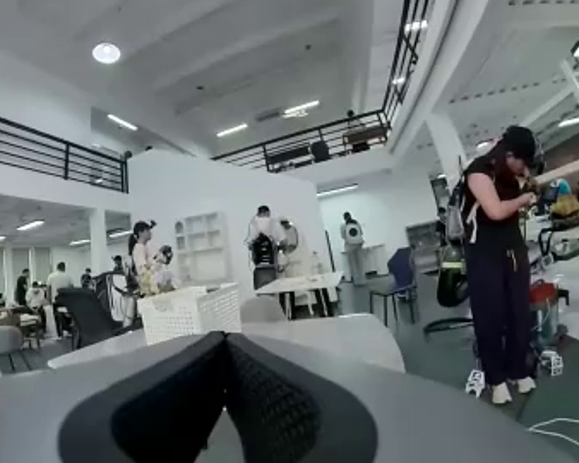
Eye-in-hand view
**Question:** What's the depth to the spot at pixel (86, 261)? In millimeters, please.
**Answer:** 6588 mm

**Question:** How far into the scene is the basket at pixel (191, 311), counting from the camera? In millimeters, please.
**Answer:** 712 mm

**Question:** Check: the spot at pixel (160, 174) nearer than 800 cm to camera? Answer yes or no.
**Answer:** yes

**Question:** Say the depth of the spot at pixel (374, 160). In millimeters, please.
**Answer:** 5529 mm

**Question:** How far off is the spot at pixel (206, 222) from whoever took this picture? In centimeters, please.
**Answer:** 441.1 cm

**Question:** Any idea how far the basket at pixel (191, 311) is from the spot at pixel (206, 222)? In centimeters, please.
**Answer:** 390.3 cm

